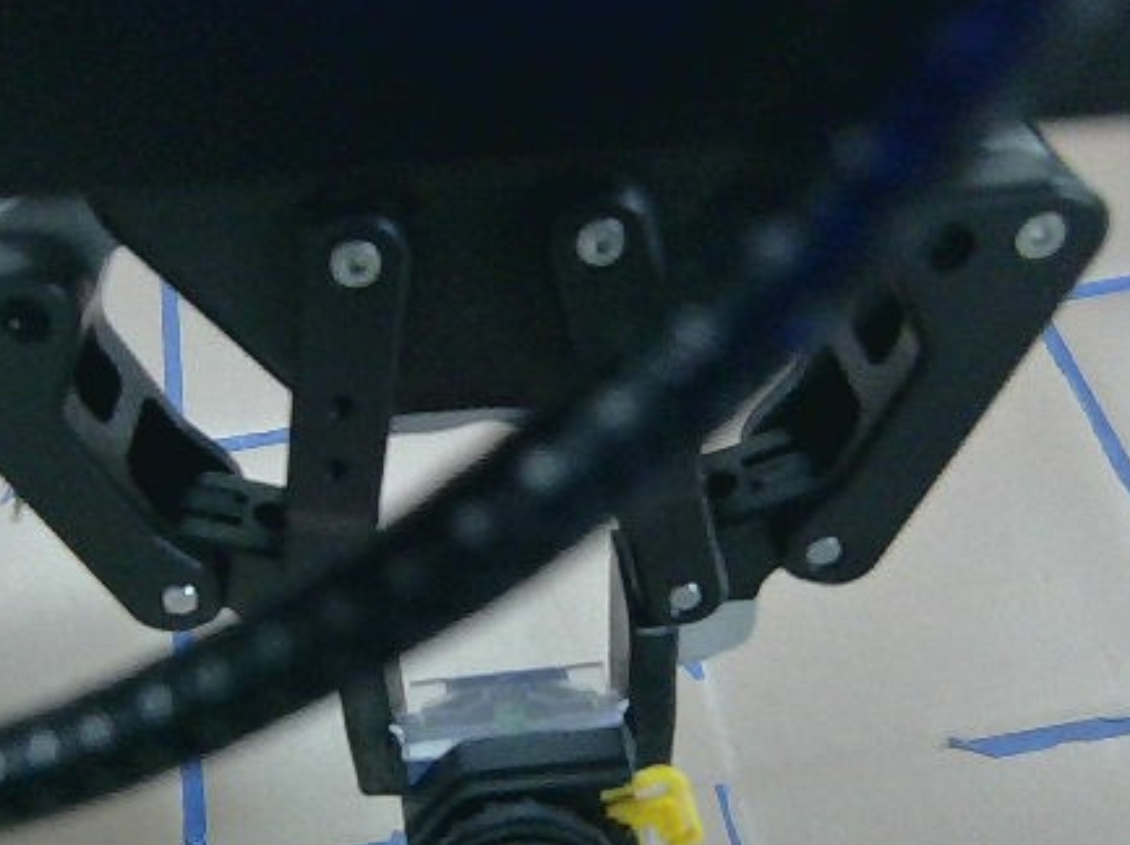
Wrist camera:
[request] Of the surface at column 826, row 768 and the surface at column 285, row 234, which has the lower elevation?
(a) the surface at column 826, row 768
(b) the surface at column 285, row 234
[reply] a
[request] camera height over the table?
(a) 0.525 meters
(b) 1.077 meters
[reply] a
